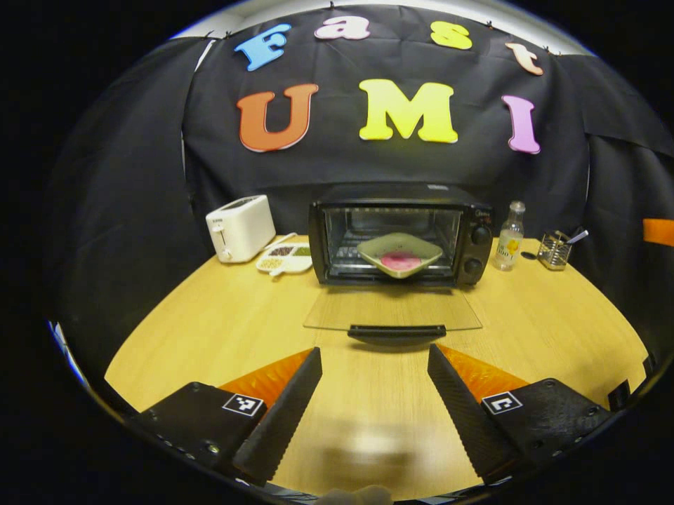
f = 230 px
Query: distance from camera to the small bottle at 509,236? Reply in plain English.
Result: The z-distance from the camera to the small bottle at 509,236 is 40.8 centimeters.
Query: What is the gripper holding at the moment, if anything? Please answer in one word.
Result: Nothing
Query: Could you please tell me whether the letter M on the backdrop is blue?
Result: No, the letter M is yellow.
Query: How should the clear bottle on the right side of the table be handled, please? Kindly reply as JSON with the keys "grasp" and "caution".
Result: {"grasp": "Close the fingers gently around the sides of the bottle's body and keep it upright.", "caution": "Avoid squeezing too hard or knocking the nearby wire holder."}
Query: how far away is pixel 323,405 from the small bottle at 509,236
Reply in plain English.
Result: In the real scene, the small bottle at 509,236 and pixel 323,405 are separated by 53.4 centimeters, point to point.
